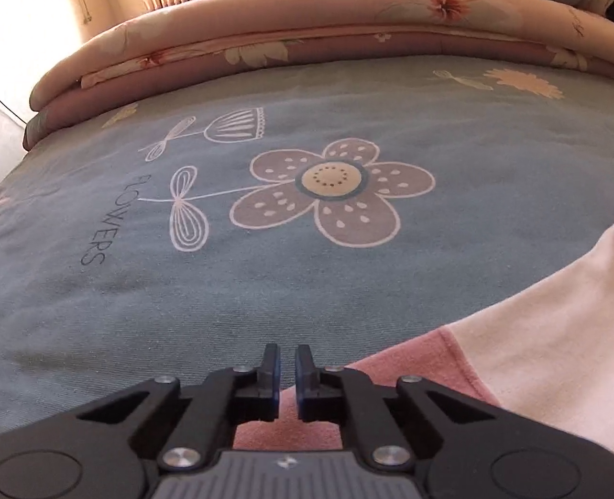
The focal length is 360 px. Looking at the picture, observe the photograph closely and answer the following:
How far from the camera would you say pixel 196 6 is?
60.3cm

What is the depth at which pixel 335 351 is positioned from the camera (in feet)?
0.62

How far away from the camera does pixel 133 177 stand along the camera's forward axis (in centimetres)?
38.1

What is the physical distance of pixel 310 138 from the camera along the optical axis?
0.38 metres

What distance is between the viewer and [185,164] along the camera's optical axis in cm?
37.8

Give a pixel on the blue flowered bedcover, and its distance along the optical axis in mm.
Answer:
(243, 280), 236 mm

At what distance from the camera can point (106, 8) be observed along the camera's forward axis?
5.414 feet

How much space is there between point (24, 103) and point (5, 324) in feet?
4.96

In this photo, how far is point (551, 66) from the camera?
0.60m

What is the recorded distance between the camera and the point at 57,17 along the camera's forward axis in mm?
1240

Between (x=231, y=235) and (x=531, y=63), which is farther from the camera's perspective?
(x=531, y=63)

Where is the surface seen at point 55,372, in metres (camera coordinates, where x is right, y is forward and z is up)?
(-0.177, 0.195, -0.086)

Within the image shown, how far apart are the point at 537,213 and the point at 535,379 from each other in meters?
0.16

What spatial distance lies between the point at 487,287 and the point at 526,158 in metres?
0.19

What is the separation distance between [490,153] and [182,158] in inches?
13.43

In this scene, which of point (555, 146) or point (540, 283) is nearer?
point (540, 283)

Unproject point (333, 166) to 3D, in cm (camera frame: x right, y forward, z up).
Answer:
(2.5, 32.7, 7.8)

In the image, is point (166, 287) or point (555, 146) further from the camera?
point (555, 146)
